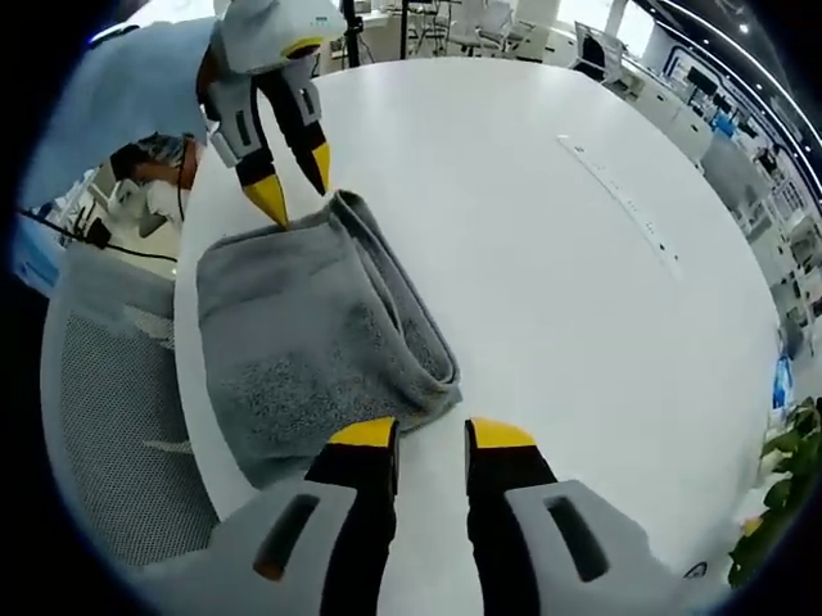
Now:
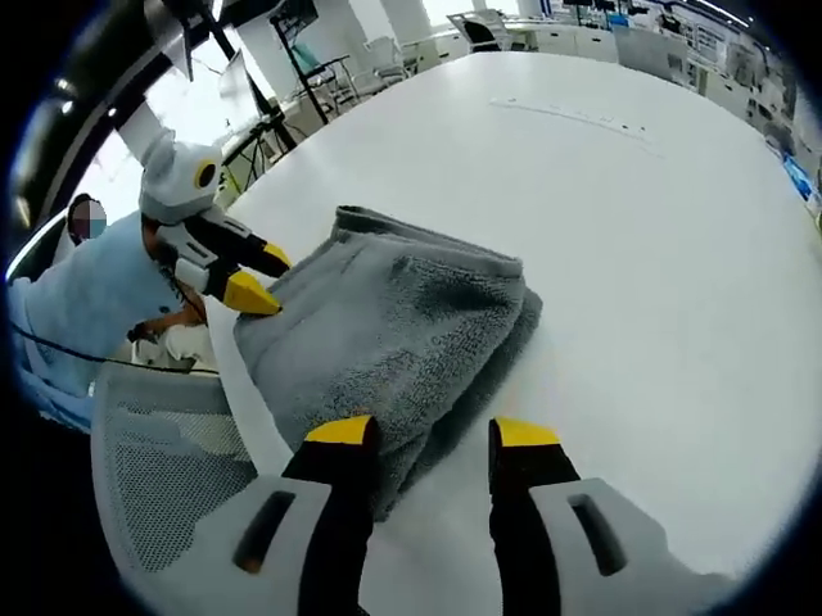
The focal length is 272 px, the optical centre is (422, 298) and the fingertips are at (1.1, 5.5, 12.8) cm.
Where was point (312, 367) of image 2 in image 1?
[254, 357]
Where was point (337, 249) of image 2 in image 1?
[322, 234]
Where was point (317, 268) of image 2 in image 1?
[297, 242]
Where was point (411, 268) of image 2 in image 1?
[365, 327]
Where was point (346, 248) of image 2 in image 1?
[329, 241]
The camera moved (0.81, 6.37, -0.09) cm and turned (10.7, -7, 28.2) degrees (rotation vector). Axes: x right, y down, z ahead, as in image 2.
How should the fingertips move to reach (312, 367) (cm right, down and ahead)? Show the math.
In image 1: (254, 357)
Lens distortion: too large to triangulate
Depth ≈ 14.6 cm
Right of the camera ≈ -6.4 cm
Down from the camera ≈ 4.0 cm
Offset = (right, down, depth) − fingertips = (-6.4, 4.0, 14.6) − (1.1, 5.5, 12.8) = (-7.5, -1.5, 1.8) cm
Would the fingertips close on that exact spot? no
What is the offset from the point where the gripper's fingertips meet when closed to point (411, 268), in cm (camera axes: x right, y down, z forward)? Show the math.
In image 1: (365, 327)
Lens distortion: small
Without the rotation = (365, 327) rotated by (-10.7, 7, -28.2) degrees = (429, 394)
Shift in y = 394 − 268 = 126 px
Pixels from centre = 394 − 298 = 96 px
Depth = (focal length × move down − pixels from centre × move ahead) / shift = (272 × 6.37 − 96 × (-0.09)) / 126 = (1732.64 − (-8.64)) / 126 = 1741.28 / 126 = 13.8 cm
Right of the camera = (x − centre x) × depth / focal length = (411 − 422) × 13.8 / 272 = -0.6 cm
Down from the camera = (y − centre y) × depth / focal length = (268 − 298) × 13.8 / 272 = -1.5 cm
Offset = (right, down, depth) − fingertips = (-0.6, -1.5, 13.8) − (1.1, 5.5, 12.8) = (-1.7, -7.0, 1.0) cm
Would the fingertips close on that exact spot? no
